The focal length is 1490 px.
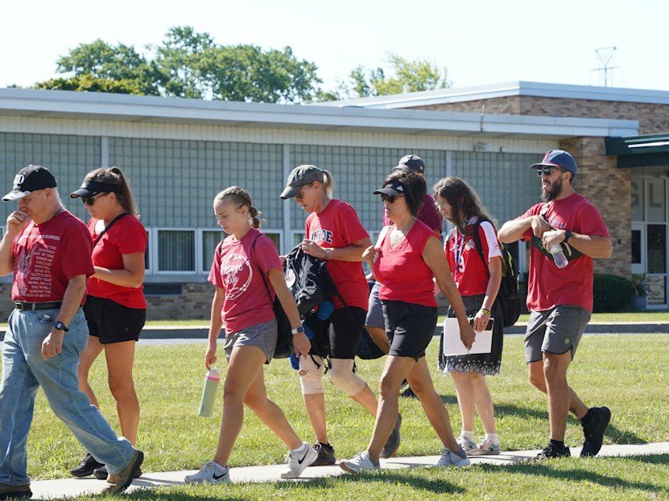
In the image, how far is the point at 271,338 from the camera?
29.3 feet

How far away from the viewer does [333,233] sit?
9729 millimetres

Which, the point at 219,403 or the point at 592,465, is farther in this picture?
the point at 219,403

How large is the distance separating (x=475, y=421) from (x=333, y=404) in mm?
1805

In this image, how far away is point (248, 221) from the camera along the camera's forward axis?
9.14 metres

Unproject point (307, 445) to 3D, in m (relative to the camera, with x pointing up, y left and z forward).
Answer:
(-1.22, 0.17, 9.28)

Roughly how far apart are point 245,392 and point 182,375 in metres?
7.06

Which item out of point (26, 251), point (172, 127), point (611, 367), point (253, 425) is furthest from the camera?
point (172, 127)

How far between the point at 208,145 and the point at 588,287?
24025mm

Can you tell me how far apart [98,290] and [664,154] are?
29.7 metres

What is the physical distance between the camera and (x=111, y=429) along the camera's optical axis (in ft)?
26.9

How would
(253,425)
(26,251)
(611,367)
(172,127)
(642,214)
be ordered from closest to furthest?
(26,251) < (253,425) < (611,367) < (172,127) < (642,214)

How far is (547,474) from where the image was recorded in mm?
9001

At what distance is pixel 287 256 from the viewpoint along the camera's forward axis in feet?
33.4

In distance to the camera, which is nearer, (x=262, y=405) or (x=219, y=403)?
(x=262, y=405)

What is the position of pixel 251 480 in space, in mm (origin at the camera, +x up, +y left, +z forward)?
(-1414, 509, 9133)

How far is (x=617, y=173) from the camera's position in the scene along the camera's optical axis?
38271 mm

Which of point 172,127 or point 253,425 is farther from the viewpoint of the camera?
point 172,127

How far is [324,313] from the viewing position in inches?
381

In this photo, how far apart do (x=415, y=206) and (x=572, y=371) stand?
284 inches

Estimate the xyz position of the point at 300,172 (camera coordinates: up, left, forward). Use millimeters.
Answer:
(503, 218, 9595)

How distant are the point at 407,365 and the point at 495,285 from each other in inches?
39.0

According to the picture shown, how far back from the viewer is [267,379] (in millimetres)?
15239
